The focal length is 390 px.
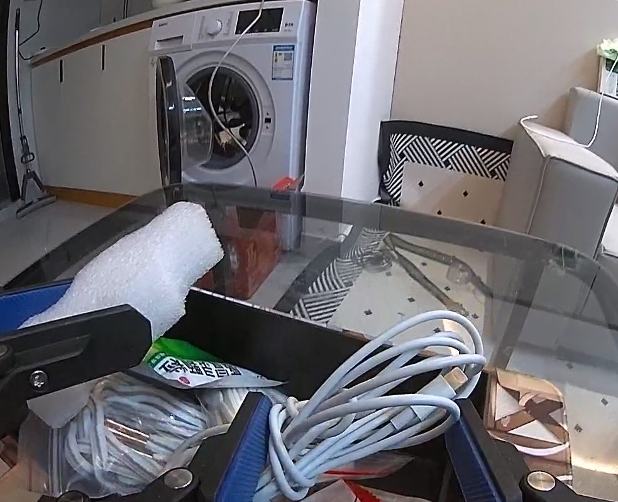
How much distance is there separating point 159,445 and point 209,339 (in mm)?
83

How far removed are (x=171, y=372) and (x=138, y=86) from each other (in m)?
1.58

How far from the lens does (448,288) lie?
0.37 m

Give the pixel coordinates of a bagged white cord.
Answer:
[122, 430]

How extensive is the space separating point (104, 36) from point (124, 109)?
0.39m

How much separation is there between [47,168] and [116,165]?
2.329 feet

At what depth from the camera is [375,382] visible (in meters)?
0.10

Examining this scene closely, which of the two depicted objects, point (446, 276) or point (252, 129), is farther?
point (252, 129)

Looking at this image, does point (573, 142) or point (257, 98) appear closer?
point (573, 142)

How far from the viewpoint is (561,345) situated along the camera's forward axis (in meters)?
0.28

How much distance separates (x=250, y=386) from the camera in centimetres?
16.6

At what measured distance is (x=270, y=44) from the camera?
1021 millimetres

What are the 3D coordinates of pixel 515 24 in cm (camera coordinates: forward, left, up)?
(114.7, -73.7, 91.7)

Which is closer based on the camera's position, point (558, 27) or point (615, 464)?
point (615, 464)

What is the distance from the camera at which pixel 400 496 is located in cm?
14.6

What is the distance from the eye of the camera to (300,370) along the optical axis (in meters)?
0.18

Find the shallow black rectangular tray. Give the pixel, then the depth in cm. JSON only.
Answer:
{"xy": [317, 345], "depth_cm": 17.2}

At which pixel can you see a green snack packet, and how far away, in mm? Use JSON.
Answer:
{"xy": [197, 370], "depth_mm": 152}

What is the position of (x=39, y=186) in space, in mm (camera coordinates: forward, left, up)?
(1869, 1609, 450)

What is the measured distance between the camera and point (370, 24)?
3.377ft
